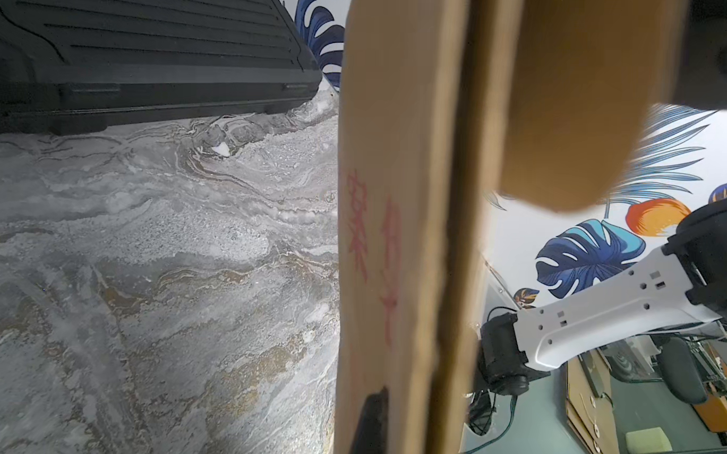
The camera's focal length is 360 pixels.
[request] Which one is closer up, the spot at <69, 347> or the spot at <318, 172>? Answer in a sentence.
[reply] Between the spot at <69, 347> and the spot at <318, 172>, the one closer to the camera is the spot at <69, 347>.
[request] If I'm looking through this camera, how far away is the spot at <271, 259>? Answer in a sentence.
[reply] The z-distance from the camera to the spot at <271, 259> is 43.0cm.
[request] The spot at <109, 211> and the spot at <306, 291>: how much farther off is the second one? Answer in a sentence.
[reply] Along the viewing axis, the spot at <306, 291> lies beyond the spot at <109, 211> by 10.5cm.
